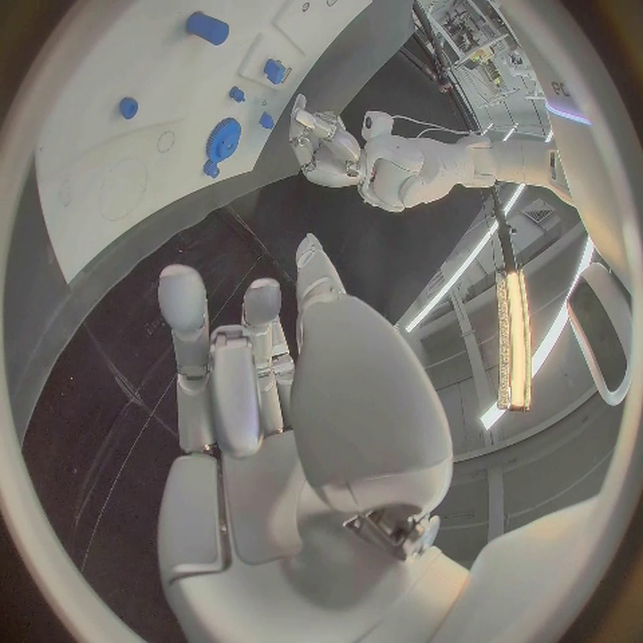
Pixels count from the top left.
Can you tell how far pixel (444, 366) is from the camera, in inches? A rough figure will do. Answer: 96
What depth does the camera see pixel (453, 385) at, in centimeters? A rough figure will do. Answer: 229
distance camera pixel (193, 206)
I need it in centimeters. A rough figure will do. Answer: 27
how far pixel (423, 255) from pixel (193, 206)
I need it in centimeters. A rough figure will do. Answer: 138
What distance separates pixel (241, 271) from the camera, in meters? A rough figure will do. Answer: 0.79
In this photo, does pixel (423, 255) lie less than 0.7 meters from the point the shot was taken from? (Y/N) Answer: N
